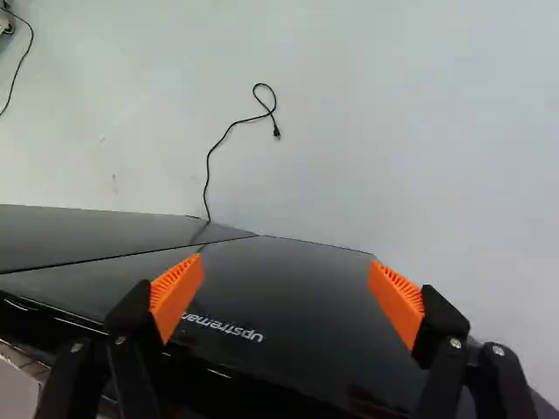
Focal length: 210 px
How far from the camera would you say the spot at pixel 518,157 is, in inches? 29.0
How far from the camera would you say the spot at pixel 155,181 is, in inches? 43.7
Checking: how far is the spot at pixel 374,157 from my camera right now, in inches? 33.6
What's the depth of the spot at pixel 317,219 in this frame, in inches? 35.4
Along the viewing direction, how far away is the spot at pixel 224,107, in inches? 40.2
